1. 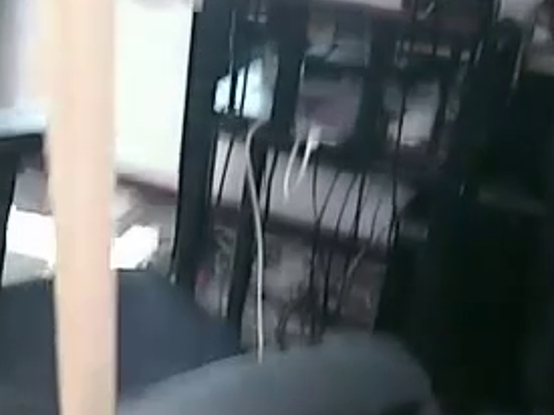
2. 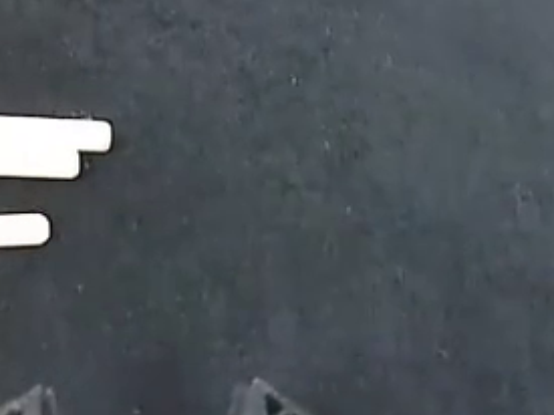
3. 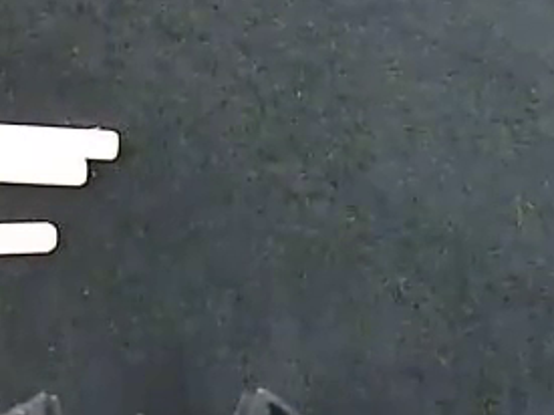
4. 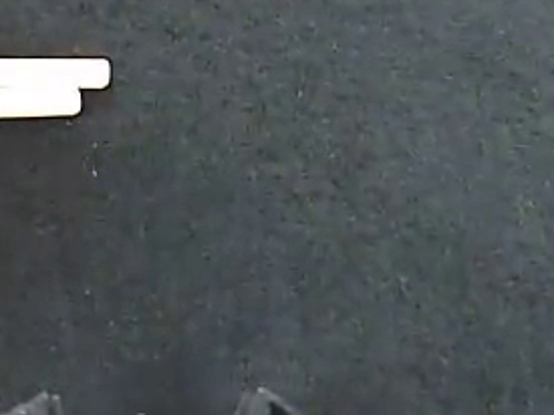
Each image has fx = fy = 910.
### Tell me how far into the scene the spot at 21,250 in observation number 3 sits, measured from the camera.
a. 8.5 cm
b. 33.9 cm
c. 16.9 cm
c

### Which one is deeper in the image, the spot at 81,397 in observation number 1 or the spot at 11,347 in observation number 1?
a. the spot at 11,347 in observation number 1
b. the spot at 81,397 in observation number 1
a

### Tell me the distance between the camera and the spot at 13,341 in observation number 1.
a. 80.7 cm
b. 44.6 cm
a

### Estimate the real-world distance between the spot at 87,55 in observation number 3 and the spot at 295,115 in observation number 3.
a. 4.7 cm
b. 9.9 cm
a

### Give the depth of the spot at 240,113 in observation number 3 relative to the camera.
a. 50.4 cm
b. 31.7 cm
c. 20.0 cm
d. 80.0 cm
c

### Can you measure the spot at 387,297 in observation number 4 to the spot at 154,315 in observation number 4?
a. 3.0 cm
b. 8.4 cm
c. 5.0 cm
c

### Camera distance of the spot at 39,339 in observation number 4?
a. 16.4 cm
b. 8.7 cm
a

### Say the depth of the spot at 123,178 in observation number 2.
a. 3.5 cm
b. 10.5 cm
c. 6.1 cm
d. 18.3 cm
d

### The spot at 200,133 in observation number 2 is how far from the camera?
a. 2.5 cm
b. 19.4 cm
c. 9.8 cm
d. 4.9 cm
b

